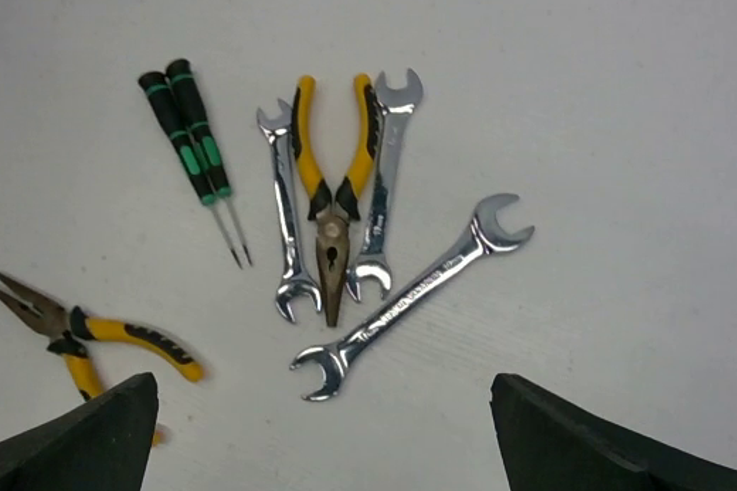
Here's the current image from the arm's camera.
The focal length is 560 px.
1. Does nudging the slanted wrench at pixel (x=298, y=284) on its left side, as the camera sees it, move it closer or farther, relative to the screwdriver at pixel (x=153, y=83)?
1. closer
2. farther
2
2. In a left-right flipped copy of this picture, which side would the screwdriver at pixel (x=153, y=83) be on relative to the slanted wrench at pixel (x=298, y=284), right or left?
1. left
2. right
2
